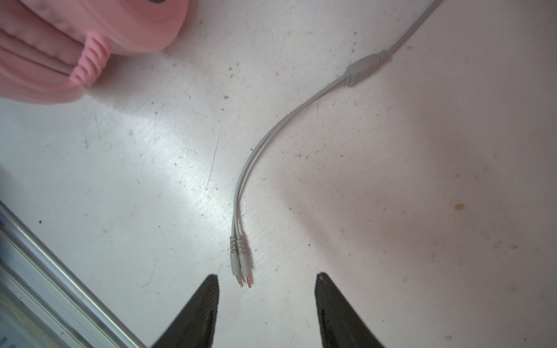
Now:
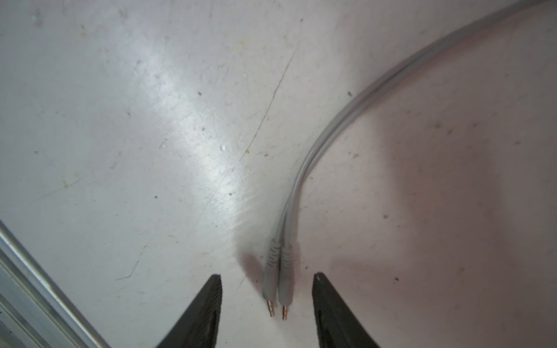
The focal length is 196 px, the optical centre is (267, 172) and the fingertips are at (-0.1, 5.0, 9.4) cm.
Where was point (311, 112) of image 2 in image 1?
[235, 162]
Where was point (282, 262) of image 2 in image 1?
[238, 248]
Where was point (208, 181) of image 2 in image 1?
[188, 210]
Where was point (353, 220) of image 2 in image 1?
[273, 215]
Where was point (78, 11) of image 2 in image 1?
[107, 136]
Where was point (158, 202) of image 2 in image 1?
[161, 229]
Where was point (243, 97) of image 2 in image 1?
[198, 161]
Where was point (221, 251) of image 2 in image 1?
[204, 251]
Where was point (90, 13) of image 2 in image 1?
[113, 136]
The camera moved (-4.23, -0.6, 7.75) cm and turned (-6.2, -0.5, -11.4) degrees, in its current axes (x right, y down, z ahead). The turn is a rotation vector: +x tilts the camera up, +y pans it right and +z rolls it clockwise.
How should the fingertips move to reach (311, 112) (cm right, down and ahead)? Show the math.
Same point in image 1: (235, 162)
Lens distortion: small
With the camera's turn undone = (235, 162) rotated by (6.2, 0.5, 11.4) degrees = (241, 135)
Shift in x = 241 − 311 = -70 px
Pixels from centre = 241 − 267 = -26 px
Depth = (focal length × move right − pixels from centre × move ahead) ÷ shift = (196 × (-4.23) − (-26) × 7.75) ÷ (-70) = (-829.08 − (-201.5)) ÷ (-70) = -627.58 ÷ (-70) = 9.0 cm
Right of the camera = (x − centre x) × depth ÷ focal length = (311 − 267) × 9.0 ÷ 196 = 2.0 cm
Down from the camera = (y − centre y) × depth ÷ focal length = (112 − 172) × 9.0 ÷ 196 = -2.8 cm
Offset = (right, down, depth) − fingertips = (2.0, -2.8, 9.0) − (-0.1, 5.0, 9.4) = (2.1, -7.8, -0.4) cm
Between the fingers? no
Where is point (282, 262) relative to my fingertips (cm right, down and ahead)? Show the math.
Same point in image 1: (238, 248)
Lens distortion: small
With the camera's turn undone = (238, 248) rotated by (6.2, 0.5, 11.4) degrees = (229, 218)
Shift in x = 229 − 282 = -53 px
Pixels from centre = 229 − 267 = -38 px
Depth = (focal length × move right − pixels from centre × move ahead) ÷ shift = (196 × (-4.23) − (-38) × 7.75) ÷ (-53) = (-829.08 − (-294.5)) ÷ (-53) = -534.58 ÷ (-53) = 10.1 cm
Right of the camera ≈ 0.8 cm
Down from the camera ≈ 4.3 cm
Offset = (right, down, depth) − fingertips = (0.8, 4.3, 10.1) − (-0.1, 5.0, 9.4) = (0.9, -0.7, 0.7) cm
Between the fingers? maybe
